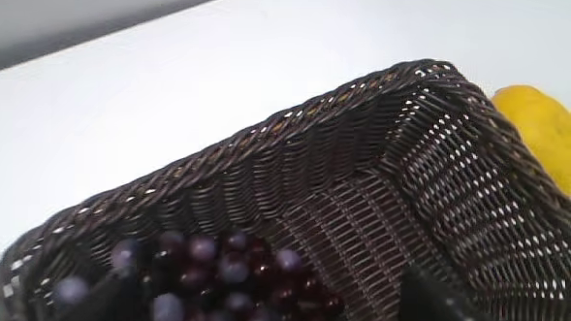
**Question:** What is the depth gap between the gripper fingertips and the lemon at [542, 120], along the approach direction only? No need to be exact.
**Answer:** 0.26m

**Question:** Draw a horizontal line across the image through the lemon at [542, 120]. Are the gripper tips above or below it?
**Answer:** below

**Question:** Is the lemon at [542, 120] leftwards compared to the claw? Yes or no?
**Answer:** no

